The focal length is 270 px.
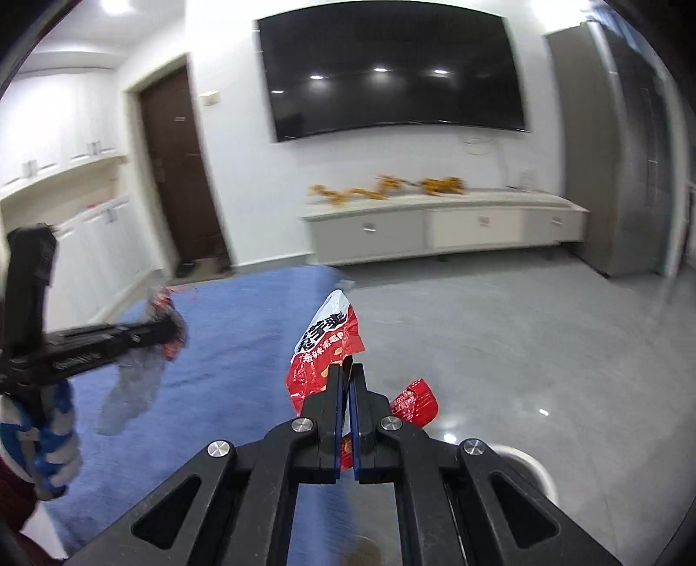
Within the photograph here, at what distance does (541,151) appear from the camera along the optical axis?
1.231 metres

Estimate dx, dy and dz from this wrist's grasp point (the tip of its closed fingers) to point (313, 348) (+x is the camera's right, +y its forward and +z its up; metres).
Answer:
(-0.016, 0.006, 0.014)

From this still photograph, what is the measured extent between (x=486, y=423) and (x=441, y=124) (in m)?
1.458

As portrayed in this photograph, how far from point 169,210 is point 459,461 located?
2819mm

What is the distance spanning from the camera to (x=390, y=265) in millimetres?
1582

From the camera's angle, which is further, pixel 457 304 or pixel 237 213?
pixel 237 213

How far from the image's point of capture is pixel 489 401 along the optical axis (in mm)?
717

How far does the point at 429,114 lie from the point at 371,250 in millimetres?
863

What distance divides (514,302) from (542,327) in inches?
8.26

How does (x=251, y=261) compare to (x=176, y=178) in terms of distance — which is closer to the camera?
(x=251, y=261)

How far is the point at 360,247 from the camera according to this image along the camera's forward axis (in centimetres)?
136.7

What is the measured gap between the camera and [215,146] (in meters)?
1.311

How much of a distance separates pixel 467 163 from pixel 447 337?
109.9 cm

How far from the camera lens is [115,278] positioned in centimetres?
161.3

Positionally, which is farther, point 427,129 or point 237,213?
point 237,213

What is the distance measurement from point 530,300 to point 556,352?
37.8 cm

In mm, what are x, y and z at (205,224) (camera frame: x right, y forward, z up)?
(-1277, 2170, 724)

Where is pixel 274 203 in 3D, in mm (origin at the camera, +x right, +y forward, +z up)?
(-421, 1524, 612)

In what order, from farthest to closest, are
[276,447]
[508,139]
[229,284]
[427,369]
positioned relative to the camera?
[508,139]
[427,369]
[229,284]
[276,447]

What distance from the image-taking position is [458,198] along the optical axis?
125.7 cm

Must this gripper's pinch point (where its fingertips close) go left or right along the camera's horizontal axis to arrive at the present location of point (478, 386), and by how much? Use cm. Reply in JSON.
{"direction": "right", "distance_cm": 44.6}

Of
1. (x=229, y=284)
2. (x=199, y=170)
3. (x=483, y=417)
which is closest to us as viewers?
(x=229, y=284)

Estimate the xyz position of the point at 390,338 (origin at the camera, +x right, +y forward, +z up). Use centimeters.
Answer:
(18.8, 104.7, -14.2)

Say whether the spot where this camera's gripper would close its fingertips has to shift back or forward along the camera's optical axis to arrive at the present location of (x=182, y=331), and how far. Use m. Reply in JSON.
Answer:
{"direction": "forward", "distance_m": 0.067}

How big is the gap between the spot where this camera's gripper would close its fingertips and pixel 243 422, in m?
0.204

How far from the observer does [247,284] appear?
22.03 inches

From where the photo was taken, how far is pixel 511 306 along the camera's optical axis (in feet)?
3.573
